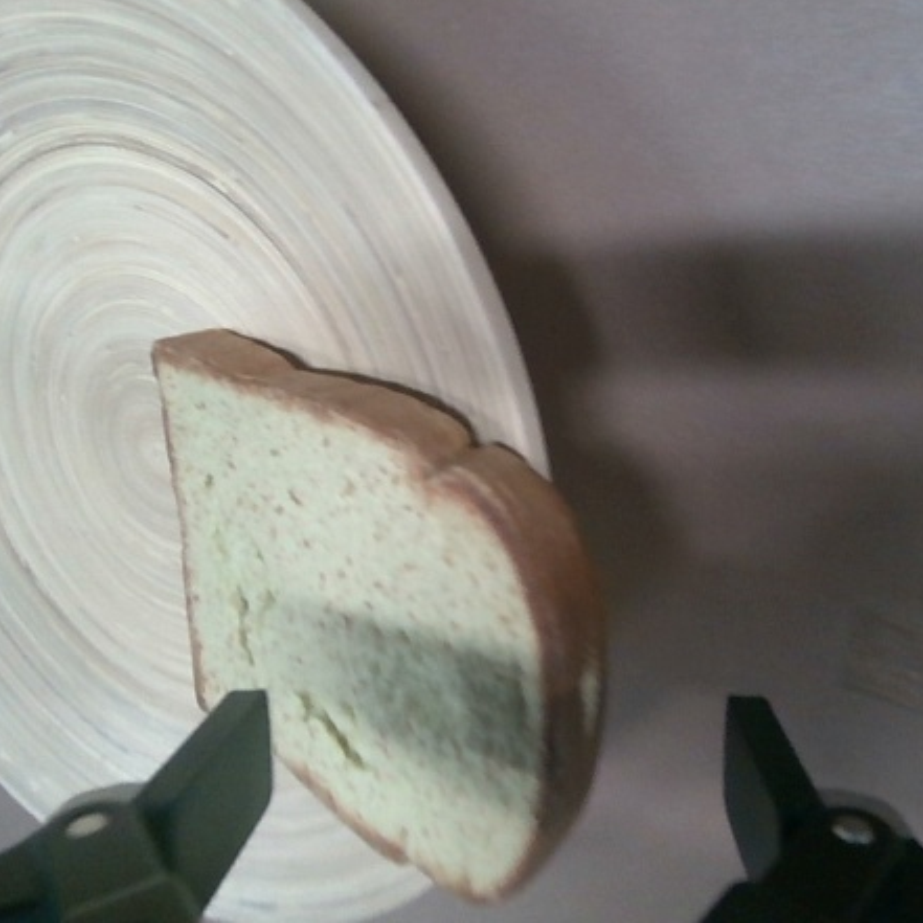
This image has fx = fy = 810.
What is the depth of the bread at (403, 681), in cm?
18.0
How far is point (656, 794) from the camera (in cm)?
22.5
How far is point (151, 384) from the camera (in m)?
0.247
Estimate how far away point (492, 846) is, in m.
0.162
